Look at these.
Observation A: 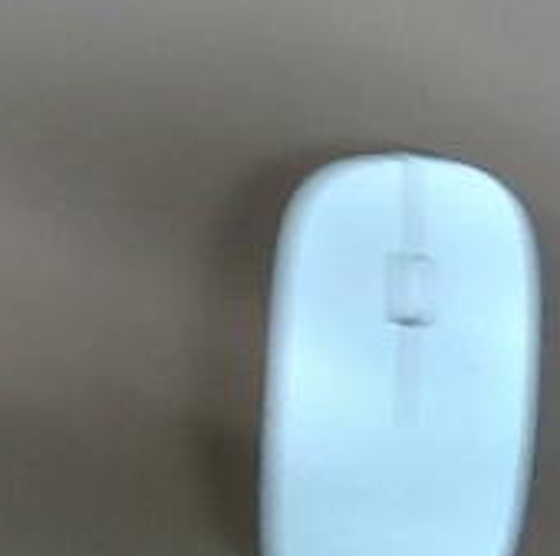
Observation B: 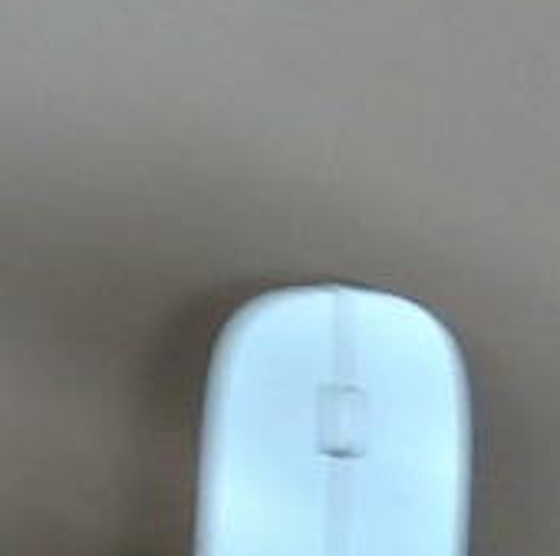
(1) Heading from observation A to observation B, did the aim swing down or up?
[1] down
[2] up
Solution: [2]
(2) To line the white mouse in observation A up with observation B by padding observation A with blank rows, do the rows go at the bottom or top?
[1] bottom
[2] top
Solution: [2]
